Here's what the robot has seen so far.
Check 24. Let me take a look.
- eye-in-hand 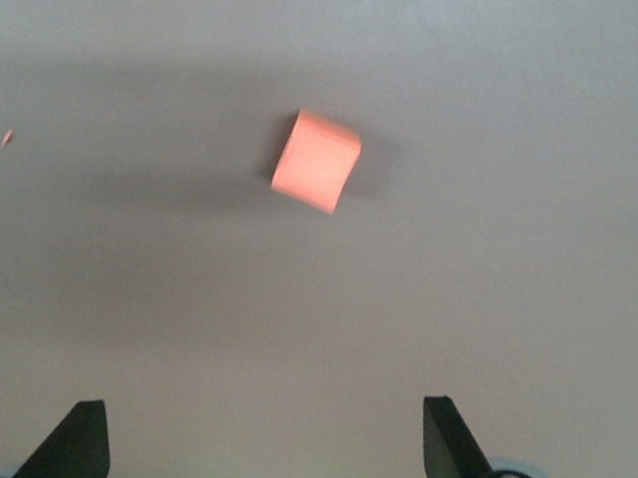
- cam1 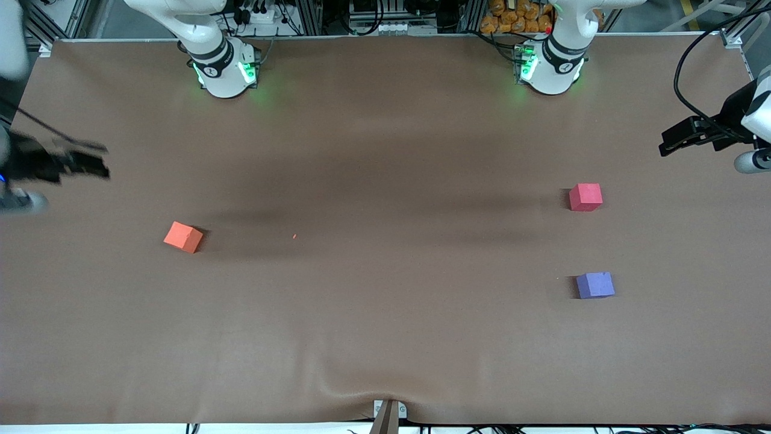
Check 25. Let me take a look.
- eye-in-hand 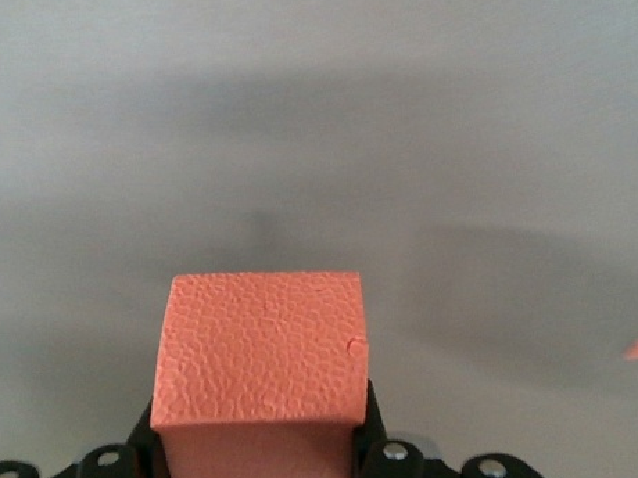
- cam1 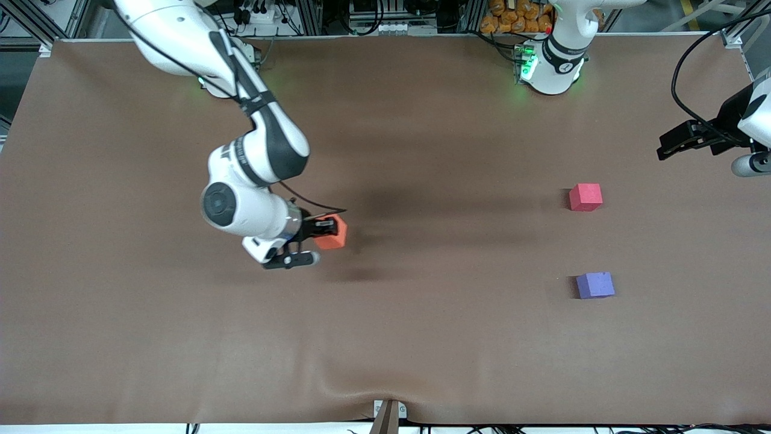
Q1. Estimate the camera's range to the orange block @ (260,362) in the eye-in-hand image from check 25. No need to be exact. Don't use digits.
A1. Thirteen centimetres.

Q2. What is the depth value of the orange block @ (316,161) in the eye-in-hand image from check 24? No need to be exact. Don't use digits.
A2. Forty-seven centimetres.

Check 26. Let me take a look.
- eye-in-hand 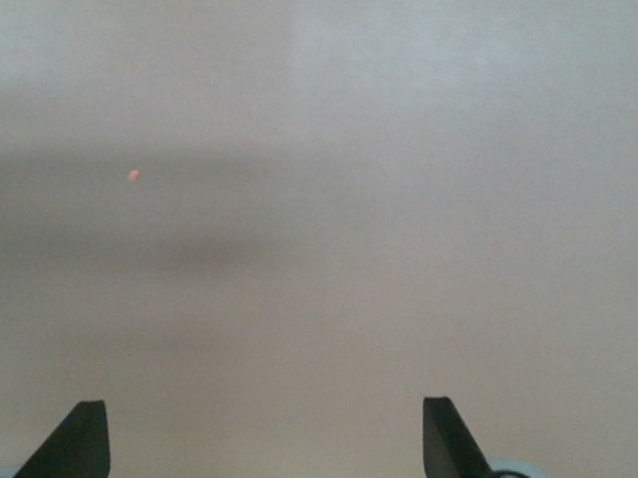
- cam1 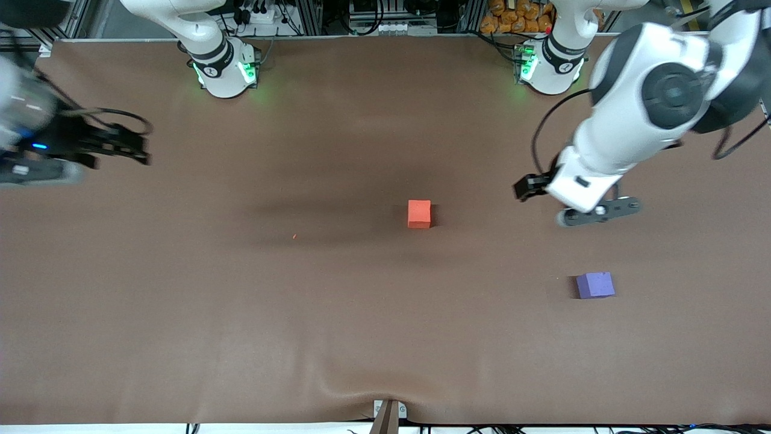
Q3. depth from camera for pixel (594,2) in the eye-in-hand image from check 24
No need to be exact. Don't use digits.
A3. Forty-six centimetres.

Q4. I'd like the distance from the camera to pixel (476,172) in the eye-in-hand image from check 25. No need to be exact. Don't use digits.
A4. Twenty-six centimetres.

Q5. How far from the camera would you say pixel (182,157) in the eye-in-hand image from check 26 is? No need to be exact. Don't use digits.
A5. Sixty centimetres.

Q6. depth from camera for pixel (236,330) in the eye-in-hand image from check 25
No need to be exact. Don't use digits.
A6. Fourteen centimetres.

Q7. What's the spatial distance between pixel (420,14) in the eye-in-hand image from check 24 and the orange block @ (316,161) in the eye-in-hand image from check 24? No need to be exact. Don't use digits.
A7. Sixteen centimetres.

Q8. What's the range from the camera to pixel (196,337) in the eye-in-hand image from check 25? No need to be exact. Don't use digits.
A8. Fourteen centimetres.

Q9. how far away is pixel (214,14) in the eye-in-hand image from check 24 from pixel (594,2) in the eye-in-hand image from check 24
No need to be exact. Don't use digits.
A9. Thirty-three centimetres.

